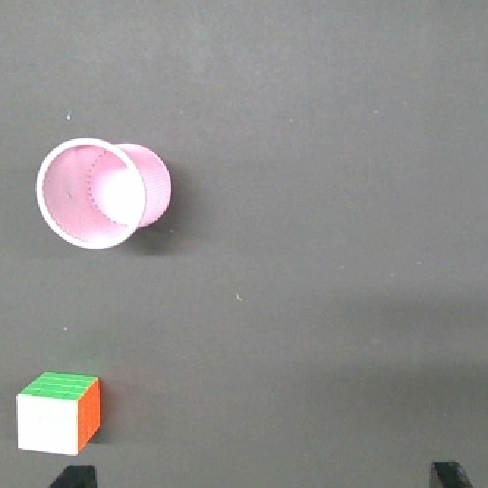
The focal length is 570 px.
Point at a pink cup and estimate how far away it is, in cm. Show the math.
Position in the image: (103, 191)
Edge pixels: (37, 193), (170, 193)
Size in pixels = 170 - 37 = 133 px
Physical size ~ 12.0 cm
Depth = focal length * physical size / size in pixels = 570 * 12.0 / 133 = 51.4 cm
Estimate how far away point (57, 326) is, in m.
0.596
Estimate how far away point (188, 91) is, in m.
0.533
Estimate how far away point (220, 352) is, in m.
0.594
